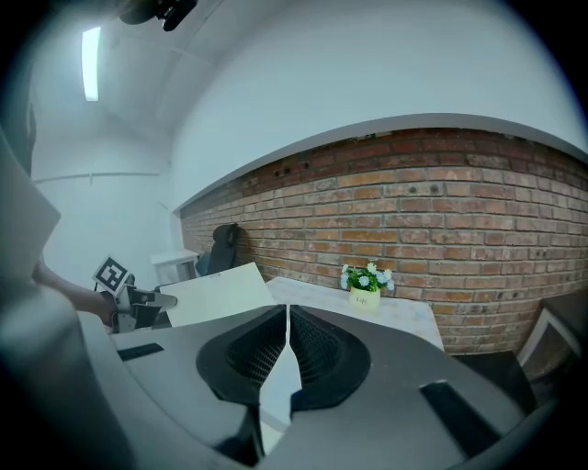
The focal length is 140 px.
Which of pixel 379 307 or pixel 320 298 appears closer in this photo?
pixel 379 307

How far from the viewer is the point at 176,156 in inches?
63.56

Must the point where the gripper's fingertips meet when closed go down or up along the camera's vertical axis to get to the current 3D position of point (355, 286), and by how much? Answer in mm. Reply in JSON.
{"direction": "down", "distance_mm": 149}

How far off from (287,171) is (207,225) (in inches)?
45.10

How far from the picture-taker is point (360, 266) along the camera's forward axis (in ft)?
1.852

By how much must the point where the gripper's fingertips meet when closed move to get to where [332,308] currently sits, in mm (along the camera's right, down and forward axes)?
(166, 240, 398)

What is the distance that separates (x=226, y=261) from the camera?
0.812 metres

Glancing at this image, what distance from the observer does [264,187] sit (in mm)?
831

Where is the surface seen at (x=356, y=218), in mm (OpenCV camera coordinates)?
(270, -71, 555)

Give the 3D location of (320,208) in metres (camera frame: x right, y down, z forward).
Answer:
(0.132, -0.128, 0.642)

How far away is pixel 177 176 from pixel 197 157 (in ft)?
2.884

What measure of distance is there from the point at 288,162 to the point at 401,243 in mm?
669

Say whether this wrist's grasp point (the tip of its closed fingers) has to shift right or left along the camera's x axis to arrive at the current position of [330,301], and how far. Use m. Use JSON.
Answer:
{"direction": "right", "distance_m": 0.170}

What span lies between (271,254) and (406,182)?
788mm

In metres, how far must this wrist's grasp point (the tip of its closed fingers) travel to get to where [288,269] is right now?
0.702

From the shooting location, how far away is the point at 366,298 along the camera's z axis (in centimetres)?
46.2

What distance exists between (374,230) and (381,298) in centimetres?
29.6

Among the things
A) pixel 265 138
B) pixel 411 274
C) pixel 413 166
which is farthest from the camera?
pixel 265 138

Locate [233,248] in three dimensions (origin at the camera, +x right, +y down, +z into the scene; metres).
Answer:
(-0.361, 0.078, 0.814)

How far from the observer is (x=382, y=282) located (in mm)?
403

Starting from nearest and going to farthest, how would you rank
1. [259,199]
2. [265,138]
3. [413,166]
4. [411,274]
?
[413,166] → [411,274] → [265,138] → [259,199]

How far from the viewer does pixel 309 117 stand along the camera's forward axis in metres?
0.456

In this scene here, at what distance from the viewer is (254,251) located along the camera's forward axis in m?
0.953

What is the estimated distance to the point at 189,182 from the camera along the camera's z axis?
1248 mm

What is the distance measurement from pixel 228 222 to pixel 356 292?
3.482 ft

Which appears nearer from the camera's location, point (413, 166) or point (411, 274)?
point (413, 166)

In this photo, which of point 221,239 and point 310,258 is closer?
point 310,258
